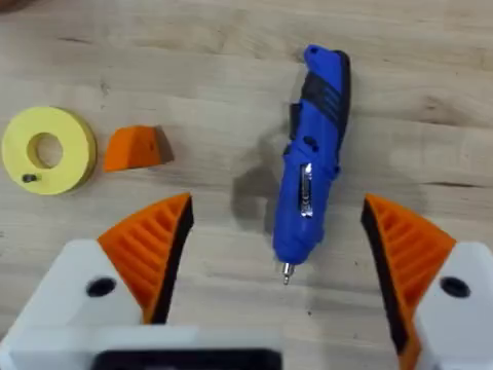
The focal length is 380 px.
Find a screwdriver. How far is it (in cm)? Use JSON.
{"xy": [308, 159], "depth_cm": 34.7}
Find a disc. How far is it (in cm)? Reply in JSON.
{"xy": [47, 150], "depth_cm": 39.2}
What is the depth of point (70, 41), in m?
0.384
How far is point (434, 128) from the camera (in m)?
0.384
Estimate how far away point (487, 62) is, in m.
0.377
